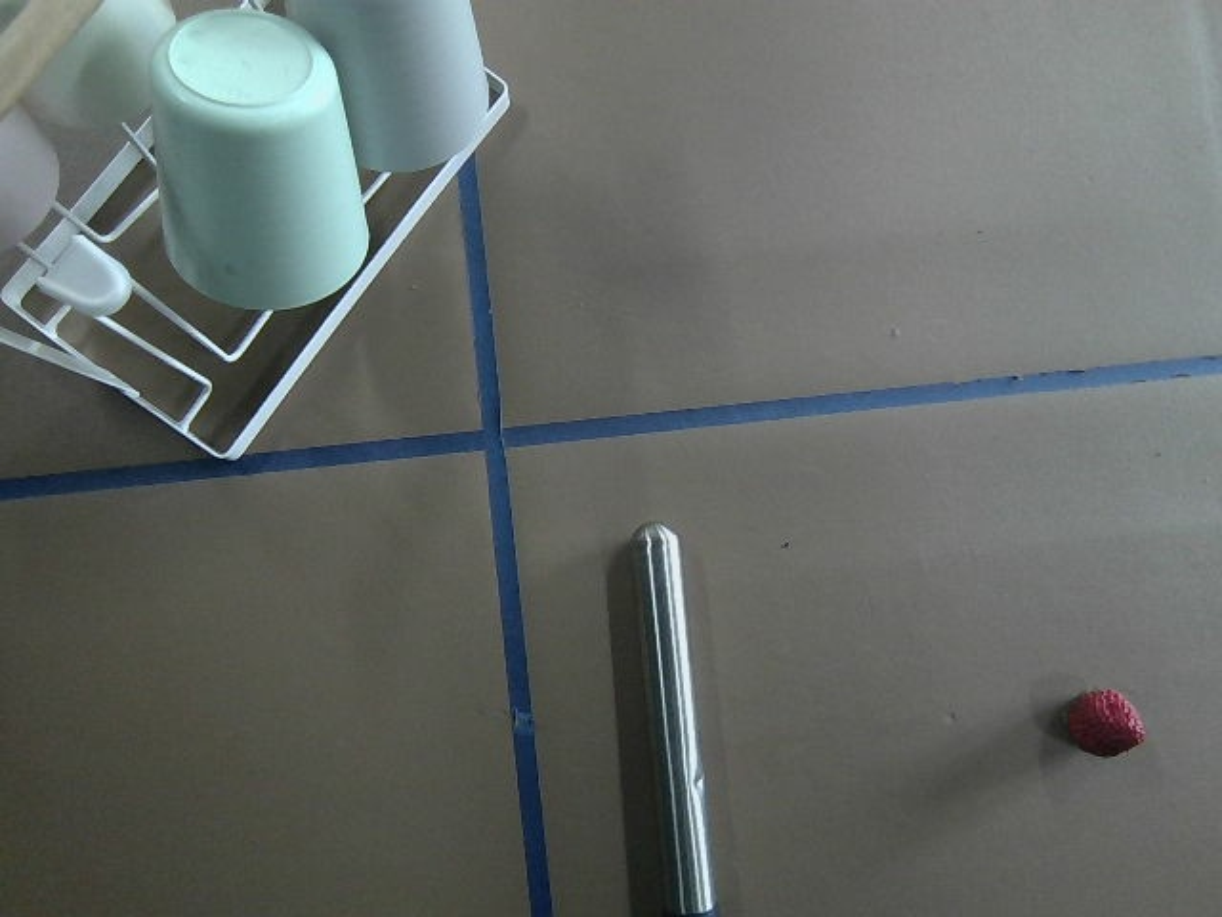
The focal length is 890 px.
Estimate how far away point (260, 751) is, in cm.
40.5
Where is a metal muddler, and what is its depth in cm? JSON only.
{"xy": [655, 545], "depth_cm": 41.1}
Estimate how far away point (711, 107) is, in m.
0.453
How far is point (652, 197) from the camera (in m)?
0.446
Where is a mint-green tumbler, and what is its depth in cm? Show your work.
Position in the image: (264, 230)
Endpoints: (159, 168), (353, 150)
Apparent span = √((353 − 159)² + (168 − 150)²) = 195 px
Real span ≈ 6.4 cm
Distance = focal length × real span / apparent span = 890 × 6.4 / 195 = 29.2 cm
